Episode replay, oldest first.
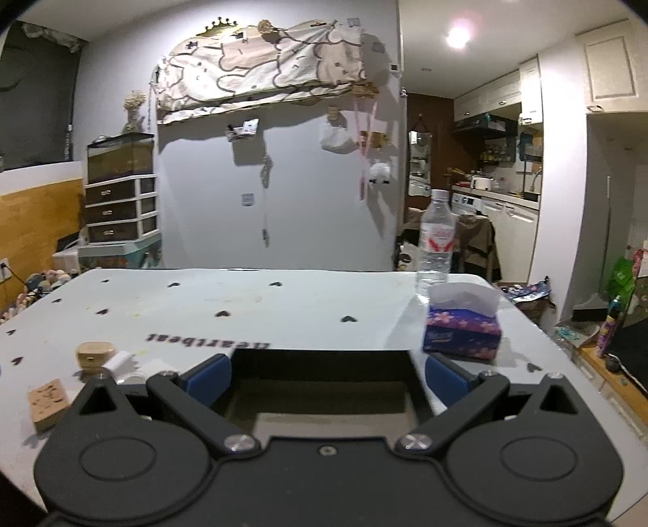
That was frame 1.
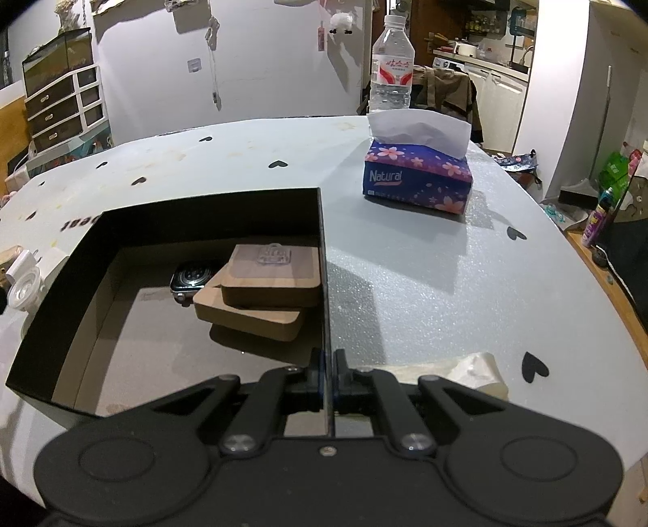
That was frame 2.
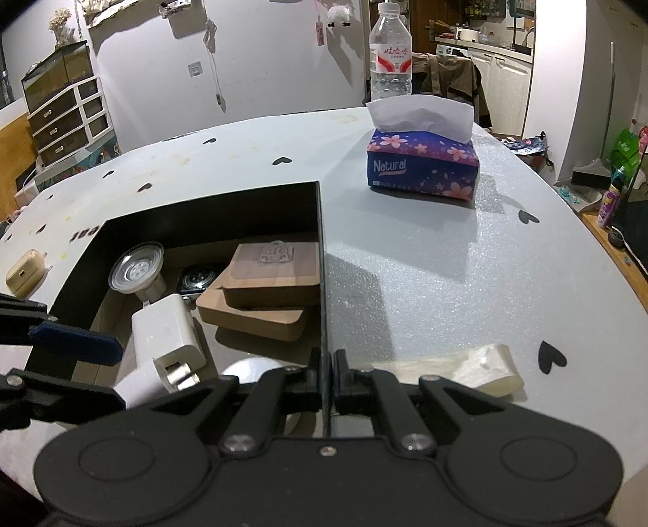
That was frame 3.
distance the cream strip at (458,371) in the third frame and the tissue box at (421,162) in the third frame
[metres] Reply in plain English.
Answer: It comes to 0.21 meters.
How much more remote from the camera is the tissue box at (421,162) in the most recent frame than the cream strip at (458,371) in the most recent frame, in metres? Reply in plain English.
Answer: Something like 0.11 meters.
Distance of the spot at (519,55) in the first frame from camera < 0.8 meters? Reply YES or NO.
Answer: NO
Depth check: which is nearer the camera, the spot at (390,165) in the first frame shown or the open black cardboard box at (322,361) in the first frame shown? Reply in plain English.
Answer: The open black cardboard box at (322,361) in the first frame shown is closer to the camera.
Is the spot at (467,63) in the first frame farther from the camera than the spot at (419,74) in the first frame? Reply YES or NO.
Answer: NO
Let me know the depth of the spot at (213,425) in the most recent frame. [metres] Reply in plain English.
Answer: I'd estimate 0.06 meters.
